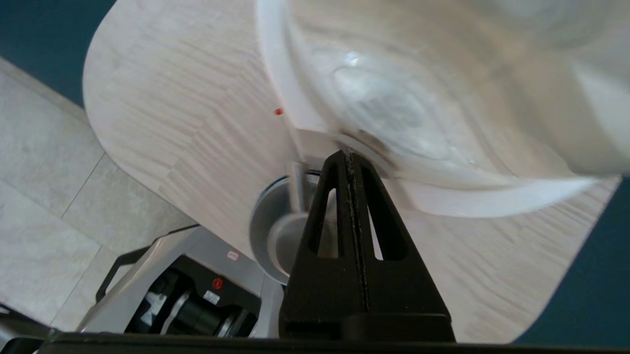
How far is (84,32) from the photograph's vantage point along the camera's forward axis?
2.340 feet

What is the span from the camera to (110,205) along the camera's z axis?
1.196 meters

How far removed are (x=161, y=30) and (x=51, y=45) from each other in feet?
1.597

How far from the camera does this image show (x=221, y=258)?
3.063 feet

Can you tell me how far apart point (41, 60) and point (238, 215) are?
653 millimetres

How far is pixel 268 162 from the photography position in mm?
364

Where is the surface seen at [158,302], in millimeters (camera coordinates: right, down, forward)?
(-467, 368, 938)

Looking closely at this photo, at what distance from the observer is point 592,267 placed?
359mm

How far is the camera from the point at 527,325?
0.337 meters

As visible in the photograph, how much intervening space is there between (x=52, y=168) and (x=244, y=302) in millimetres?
946

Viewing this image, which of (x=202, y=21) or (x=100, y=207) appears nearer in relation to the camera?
(x=202, y=21)

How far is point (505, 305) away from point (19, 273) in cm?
159.3

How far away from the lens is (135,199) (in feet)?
3.899

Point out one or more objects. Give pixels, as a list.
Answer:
- tap (297, 187)
- cup (286, 241)

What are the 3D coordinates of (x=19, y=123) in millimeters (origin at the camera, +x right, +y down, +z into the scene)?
(-1155, -213, 1236)

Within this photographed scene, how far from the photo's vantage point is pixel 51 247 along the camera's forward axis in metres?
1.203

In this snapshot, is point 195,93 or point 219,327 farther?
point 219,327

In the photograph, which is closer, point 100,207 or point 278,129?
point 278,129
